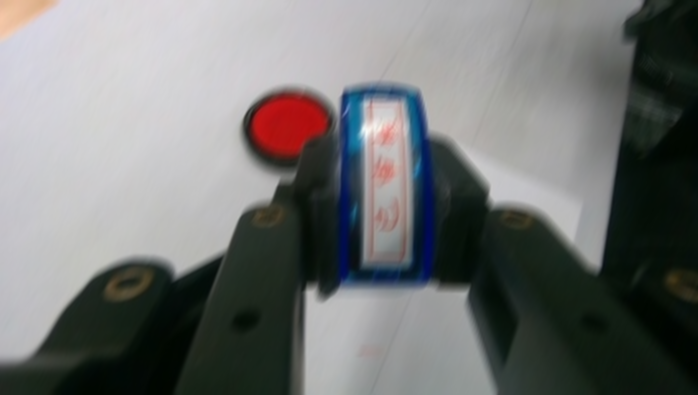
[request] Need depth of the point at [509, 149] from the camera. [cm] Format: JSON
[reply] {"result_cm": 27.9}
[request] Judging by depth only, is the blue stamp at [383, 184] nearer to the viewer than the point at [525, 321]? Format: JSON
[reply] {"result": false}
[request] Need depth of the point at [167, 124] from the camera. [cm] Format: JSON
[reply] {"result_cm": 27.1}
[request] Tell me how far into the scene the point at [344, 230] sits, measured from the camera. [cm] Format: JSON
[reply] {"result_cm": 9.5}
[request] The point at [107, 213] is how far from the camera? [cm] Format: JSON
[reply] {"result_cm": 23.5}
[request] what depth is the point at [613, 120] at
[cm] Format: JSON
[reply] {"result_cm": 29.9}
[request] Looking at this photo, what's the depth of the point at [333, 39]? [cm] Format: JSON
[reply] {"result_cm": 32.3}
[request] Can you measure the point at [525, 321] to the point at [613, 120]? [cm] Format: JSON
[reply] {"result_cm": 31.8}
